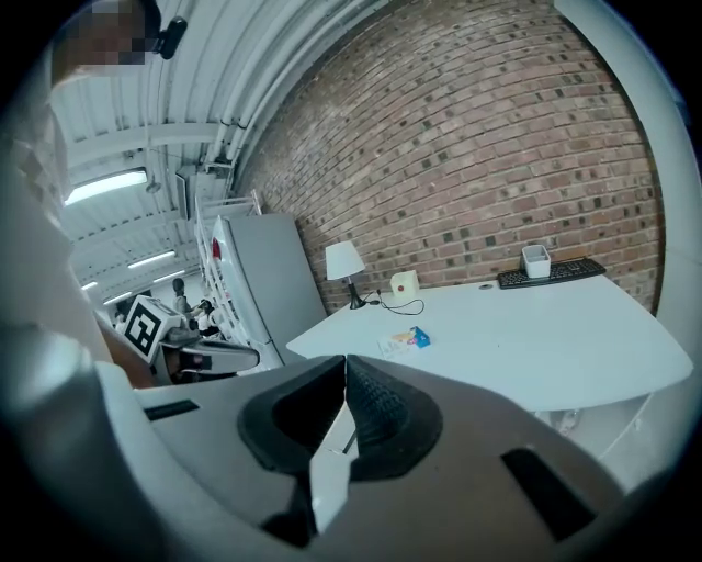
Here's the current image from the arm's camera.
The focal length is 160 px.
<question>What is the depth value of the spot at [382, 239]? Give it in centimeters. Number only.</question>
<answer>91.3</answer>
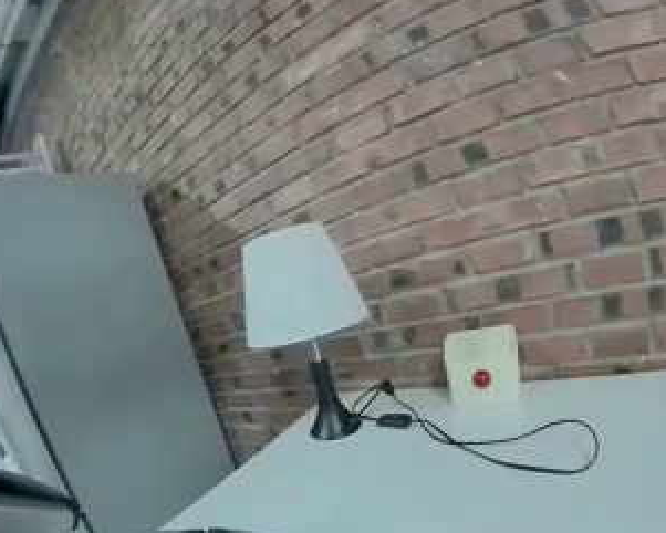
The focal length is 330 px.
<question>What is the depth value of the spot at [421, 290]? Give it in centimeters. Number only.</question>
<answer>69.2</answer>
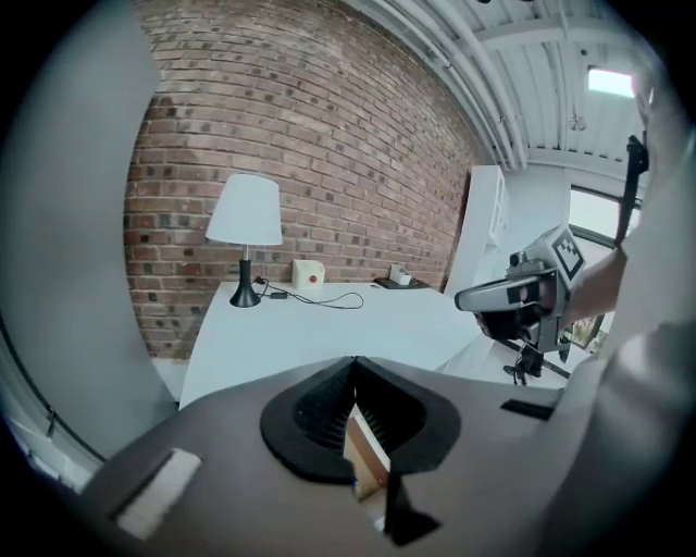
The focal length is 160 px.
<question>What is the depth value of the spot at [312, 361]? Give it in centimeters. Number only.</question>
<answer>31.4</answer>
